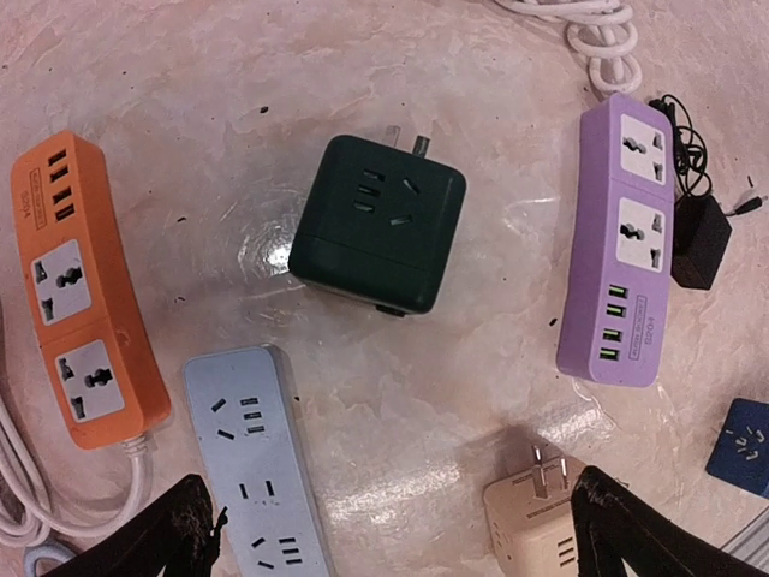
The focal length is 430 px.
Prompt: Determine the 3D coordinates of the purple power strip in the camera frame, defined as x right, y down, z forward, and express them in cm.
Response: [11.2, 1.9, 18.7]

